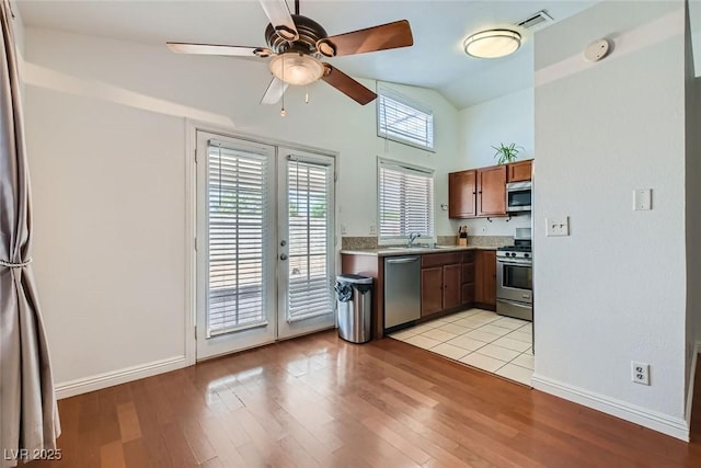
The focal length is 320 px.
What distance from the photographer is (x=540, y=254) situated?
240 centimetres

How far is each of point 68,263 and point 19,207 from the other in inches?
35.6

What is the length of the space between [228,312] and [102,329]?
942 mm

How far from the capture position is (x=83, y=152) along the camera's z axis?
92.1 inches

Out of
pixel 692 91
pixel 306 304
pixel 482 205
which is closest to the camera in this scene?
pixel 692 91

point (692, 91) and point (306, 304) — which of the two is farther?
point (306, 304)

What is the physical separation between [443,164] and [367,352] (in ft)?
11.5

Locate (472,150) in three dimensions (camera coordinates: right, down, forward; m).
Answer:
(2.08, -1.42, 5.45)

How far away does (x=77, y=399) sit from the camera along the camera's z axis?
2.25 metres

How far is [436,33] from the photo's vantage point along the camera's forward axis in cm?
306

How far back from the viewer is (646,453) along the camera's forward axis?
1.68 metres

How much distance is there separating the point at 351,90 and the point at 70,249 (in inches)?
91.4

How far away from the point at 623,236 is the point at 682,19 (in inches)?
49.9

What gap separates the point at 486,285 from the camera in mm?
4695

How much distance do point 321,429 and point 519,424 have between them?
120 cm

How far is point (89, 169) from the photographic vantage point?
2.36 meters

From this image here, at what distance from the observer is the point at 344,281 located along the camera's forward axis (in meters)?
3.45

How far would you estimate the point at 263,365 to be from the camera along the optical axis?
111 inches

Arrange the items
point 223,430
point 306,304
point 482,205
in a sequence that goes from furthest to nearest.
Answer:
point 482,205 > point 306,304 > point 223,430

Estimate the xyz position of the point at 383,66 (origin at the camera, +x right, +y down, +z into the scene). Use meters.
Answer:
(0.40, -1.99, 3.79)

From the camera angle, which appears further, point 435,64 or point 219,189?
point 435,64

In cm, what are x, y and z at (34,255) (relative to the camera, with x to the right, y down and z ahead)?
(-216, 15, 218)

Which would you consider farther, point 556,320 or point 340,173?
point 340,173
